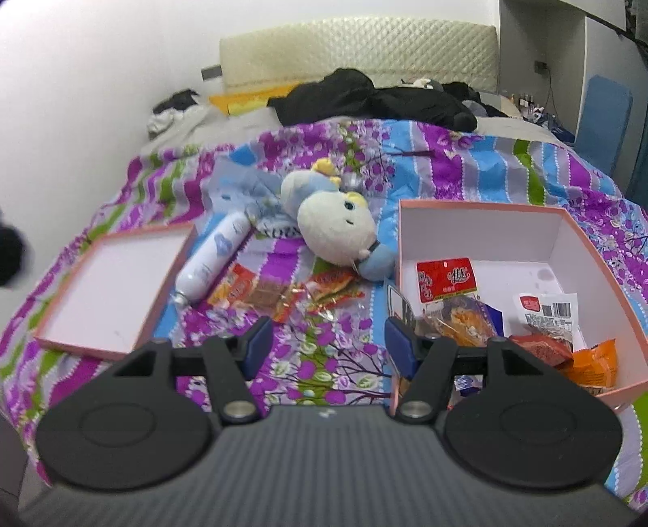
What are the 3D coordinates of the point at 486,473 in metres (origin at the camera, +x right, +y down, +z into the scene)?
(0.026, 0.037, 0.035)

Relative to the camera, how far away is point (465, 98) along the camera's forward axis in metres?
1.26

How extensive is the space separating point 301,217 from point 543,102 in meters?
2.08

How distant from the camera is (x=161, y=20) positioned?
143.4 centimetres

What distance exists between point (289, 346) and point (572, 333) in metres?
0.40

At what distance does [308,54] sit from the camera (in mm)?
1586

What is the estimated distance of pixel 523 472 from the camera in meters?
0.03

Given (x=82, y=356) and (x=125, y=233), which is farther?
(x=125, y=233)

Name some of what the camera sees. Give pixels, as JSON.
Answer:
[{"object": "box", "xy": [398, 258]}]

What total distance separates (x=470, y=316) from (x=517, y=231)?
20.8 cm

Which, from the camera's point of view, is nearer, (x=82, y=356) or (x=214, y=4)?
(x=82, y=356)

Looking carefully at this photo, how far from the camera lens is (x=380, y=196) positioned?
66.5cm

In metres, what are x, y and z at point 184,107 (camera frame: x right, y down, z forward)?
(-0.981, -0.972, 1.702)

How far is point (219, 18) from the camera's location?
4.894 feet

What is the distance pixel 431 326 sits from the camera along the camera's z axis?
333 mm

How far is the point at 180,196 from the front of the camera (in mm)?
748

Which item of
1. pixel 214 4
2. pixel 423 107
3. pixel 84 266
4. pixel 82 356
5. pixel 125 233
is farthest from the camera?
pixel 214 4

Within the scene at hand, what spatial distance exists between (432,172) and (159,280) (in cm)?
64.1
